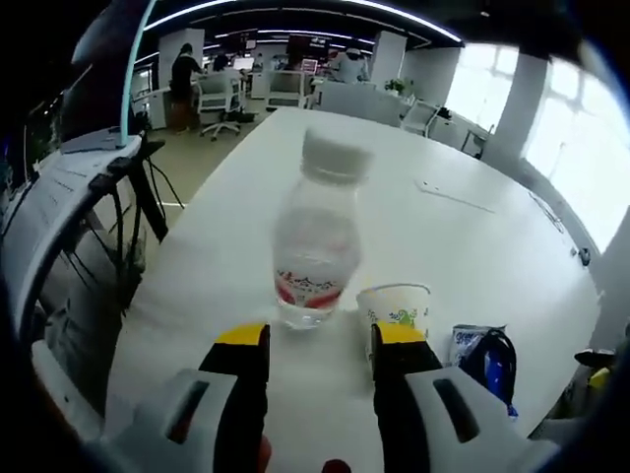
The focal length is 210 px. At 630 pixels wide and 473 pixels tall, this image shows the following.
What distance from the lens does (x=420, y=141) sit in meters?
0.791

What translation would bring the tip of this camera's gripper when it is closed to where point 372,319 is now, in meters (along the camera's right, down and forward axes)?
(0.045, 0.020, 0.036)

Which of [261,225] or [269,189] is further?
[269,189]

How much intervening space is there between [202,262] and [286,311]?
0.134 metres

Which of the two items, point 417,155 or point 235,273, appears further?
point 417,155

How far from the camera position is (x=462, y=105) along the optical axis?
9.105 feet

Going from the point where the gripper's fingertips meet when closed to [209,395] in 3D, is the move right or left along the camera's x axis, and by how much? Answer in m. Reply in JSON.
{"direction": "left", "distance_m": 0.035}

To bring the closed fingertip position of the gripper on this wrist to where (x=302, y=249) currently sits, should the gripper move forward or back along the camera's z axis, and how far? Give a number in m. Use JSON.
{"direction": "back", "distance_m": 0.023}

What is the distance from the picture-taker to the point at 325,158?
0.077m

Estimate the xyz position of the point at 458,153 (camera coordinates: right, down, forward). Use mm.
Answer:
(720, -430, 859)

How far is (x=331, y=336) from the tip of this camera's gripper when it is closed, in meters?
0.082

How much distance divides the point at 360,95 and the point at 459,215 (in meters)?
0.845

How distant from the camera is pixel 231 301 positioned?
19.6cm

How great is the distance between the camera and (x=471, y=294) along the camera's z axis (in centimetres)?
24.5

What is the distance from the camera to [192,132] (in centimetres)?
256.1

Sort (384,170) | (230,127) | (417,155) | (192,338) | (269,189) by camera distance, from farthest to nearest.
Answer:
1. (230,127)
2. (417,155)
3. (384,170)
4. (269,189)
5. (192,338)

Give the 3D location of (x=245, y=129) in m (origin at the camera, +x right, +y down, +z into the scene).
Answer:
(-1.131, -1.574, 2.681)

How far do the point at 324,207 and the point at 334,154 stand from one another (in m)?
0.026

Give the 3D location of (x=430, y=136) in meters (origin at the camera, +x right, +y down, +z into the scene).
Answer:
(1.749, -1.573, 2.725)

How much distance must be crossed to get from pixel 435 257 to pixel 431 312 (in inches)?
3.99

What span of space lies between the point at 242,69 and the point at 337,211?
11.640 feet

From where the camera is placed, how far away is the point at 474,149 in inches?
92.36

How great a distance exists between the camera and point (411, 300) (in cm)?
15.7

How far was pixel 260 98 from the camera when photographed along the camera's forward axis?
395.9cm

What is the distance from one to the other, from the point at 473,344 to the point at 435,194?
0.367 metres

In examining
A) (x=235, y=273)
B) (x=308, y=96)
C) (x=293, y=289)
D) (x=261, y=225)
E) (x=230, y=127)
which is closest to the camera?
(x=293, y=289)
